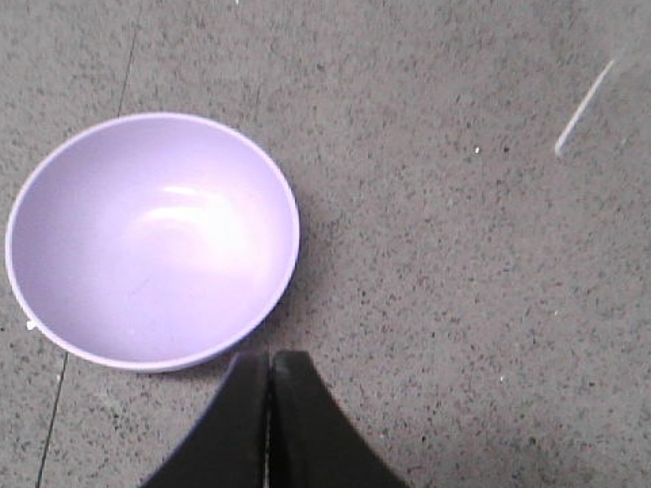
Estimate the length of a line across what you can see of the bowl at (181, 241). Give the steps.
Real span ≈ 13.4 cm
Endpoints: (6, 241), (298, 241)
Span in the image = 298 − 6 = 292 px
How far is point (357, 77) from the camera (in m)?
0.432
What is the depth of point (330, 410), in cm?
9.4
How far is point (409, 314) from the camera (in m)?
0.357
